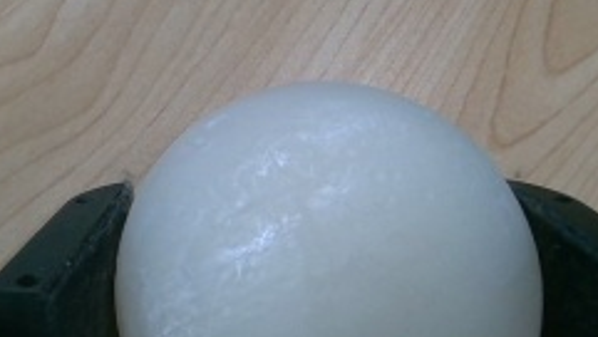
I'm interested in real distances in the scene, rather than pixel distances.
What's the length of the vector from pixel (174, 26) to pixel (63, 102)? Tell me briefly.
Close to 37 mm.
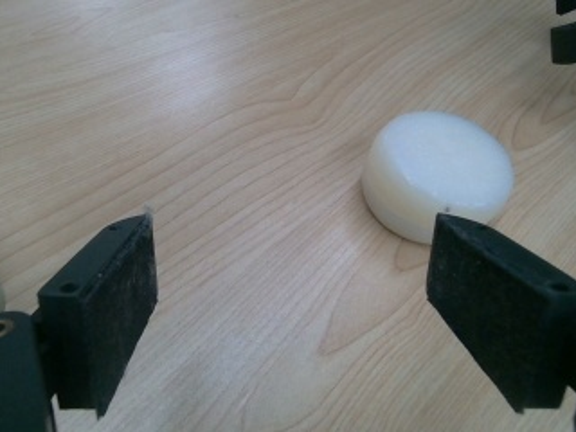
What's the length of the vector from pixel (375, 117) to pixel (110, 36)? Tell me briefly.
Close to 190 mm.
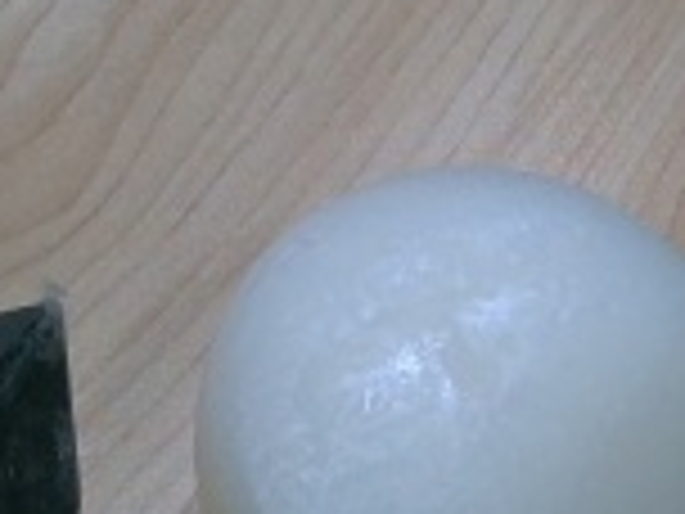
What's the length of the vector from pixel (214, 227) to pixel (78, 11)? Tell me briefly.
Close to 52 mm.
